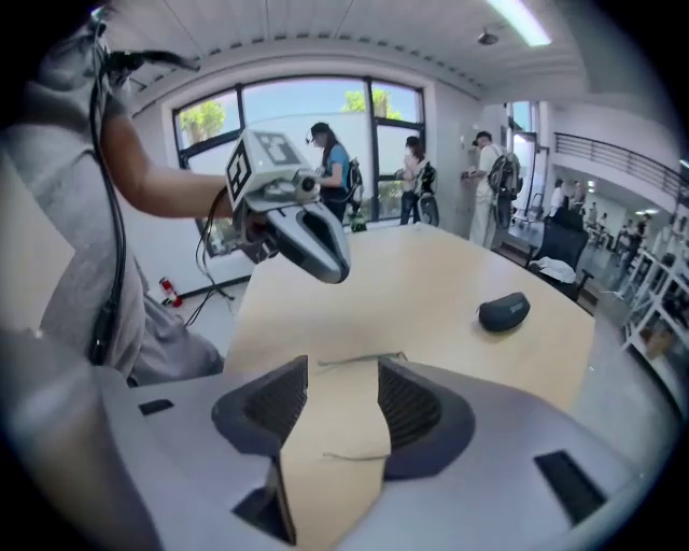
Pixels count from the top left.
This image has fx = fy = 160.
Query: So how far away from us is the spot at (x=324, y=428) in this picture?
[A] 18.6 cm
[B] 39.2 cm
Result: A
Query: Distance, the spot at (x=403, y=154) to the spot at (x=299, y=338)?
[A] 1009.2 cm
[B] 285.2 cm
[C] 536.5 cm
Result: B
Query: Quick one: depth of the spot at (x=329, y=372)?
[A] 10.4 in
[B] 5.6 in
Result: A
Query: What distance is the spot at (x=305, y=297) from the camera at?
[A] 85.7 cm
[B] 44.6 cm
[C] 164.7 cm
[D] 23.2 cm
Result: B
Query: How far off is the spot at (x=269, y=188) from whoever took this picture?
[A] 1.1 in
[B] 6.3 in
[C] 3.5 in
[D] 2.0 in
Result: B
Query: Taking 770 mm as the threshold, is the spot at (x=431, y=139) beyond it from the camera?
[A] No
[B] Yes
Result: B
